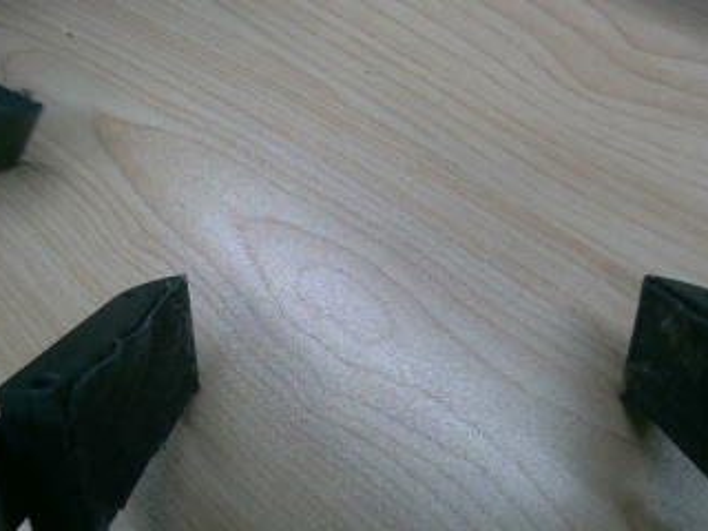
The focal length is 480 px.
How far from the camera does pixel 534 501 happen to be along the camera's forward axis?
8.6 cm

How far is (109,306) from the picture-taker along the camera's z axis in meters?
0.073

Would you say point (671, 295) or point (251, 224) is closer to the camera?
point (671, 295)

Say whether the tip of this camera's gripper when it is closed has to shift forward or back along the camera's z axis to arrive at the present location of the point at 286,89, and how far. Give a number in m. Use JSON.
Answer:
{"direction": "forward", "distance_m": 0.025}

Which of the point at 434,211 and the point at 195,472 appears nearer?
the point at 195,472

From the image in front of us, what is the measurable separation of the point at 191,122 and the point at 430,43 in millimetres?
74

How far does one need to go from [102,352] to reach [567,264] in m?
0.093

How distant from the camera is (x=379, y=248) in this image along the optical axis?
0.111 m

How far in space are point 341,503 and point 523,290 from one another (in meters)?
0.057

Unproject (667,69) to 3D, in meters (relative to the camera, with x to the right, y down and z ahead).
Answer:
(0.091, -0.057, 0.136)

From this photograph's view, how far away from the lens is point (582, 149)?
123 mm

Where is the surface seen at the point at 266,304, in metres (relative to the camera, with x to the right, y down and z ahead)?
(-0.019, 0.008, 0.106)

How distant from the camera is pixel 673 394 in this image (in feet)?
0.239

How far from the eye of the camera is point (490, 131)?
0.417 ft

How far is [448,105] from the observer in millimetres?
132

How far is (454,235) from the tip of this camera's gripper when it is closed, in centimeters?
1.8

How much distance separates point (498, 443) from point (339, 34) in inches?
4.87

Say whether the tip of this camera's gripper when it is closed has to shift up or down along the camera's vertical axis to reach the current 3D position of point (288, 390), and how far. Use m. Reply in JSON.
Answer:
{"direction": "down", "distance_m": 0.019}

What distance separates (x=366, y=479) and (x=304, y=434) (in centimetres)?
1.4

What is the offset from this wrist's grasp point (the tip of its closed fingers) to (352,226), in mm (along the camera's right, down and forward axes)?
(-13, -16, 2)

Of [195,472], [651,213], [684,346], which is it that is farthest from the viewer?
[651,213]

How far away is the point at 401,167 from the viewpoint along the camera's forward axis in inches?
4.82

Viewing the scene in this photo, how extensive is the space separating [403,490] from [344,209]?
6.3cm

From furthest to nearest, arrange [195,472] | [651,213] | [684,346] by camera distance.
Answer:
[651,213], [195,472], [684,346]

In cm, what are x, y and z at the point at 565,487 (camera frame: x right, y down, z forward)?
(3.9, 4.1, 8.7)

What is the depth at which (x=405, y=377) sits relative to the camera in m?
0.097
